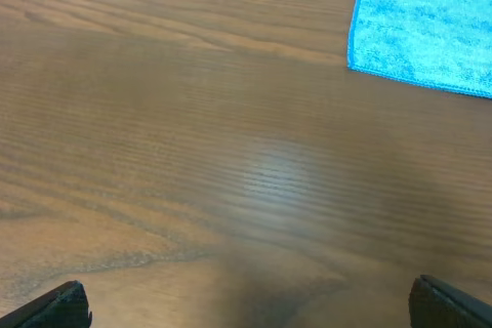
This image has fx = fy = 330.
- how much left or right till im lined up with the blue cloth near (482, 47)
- right: 21.3 centimetres
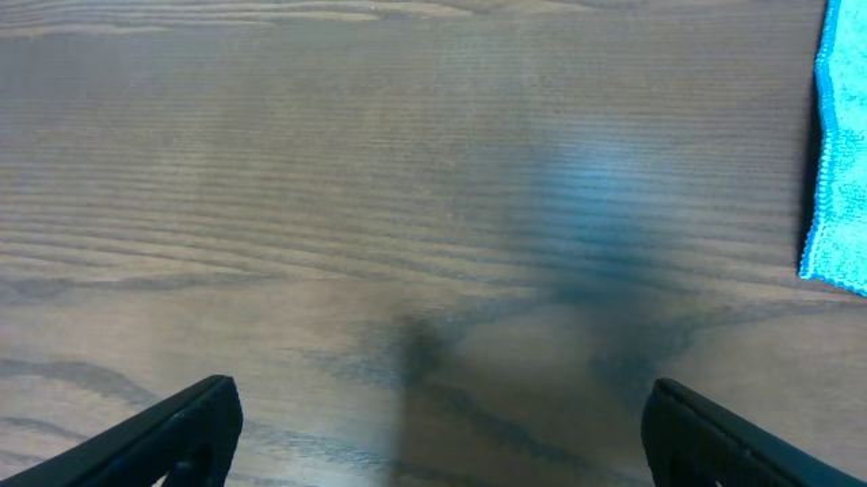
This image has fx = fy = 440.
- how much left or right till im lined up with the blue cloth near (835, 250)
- right: 16.4 centimetres
